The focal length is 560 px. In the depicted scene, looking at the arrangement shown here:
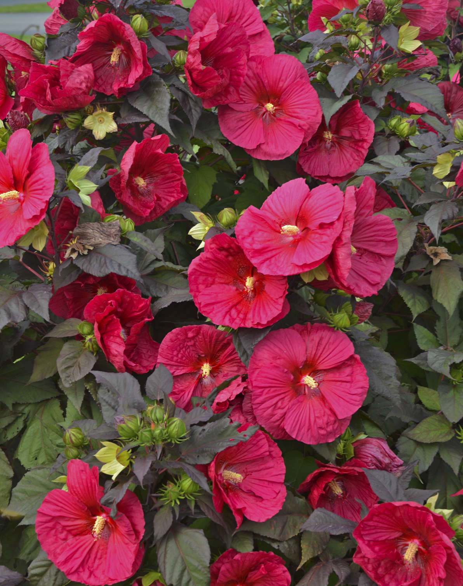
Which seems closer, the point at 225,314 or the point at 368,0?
the point at 225,314

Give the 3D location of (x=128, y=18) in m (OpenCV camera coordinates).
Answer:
(-0.25, -0.67, 1.36)

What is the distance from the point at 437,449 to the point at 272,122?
87cm

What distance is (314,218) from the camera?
3.33 feet

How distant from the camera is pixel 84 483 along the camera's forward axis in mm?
946

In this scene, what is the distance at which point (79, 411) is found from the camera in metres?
1.16

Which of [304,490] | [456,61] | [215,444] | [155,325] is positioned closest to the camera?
[215,444]

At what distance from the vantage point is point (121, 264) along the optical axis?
113 cm

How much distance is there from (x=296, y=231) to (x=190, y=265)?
21 centimetres

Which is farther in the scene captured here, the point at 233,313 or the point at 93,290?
the point at 93,290

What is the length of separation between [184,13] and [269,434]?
102 cm

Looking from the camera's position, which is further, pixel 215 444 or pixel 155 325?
pixel 155 325

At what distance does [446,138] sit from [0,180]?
3.36 ft

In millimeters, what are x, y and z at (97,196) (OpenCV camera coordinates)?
(-300, -216, 1248)

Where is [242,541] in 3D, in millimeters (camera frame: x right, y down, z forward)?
(21, 456, 1024)

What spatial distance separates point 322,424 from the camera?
3.42ft

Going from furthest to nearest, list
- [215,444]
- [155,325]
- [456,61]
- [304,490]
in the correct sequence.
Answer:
[456,61] → [155,325] → [304,490] → [215,444]

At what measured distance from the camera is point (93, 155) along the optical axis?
3.92ft

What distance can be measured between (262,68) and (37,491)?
1076 millimetres

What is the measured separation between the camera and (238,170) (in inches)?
66.4

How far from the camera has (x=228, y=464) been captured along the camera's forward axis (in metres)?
1.06

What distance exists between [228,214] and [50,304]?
0.45 m

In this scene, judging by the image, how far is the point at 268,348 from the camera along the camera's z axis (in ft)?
3.50
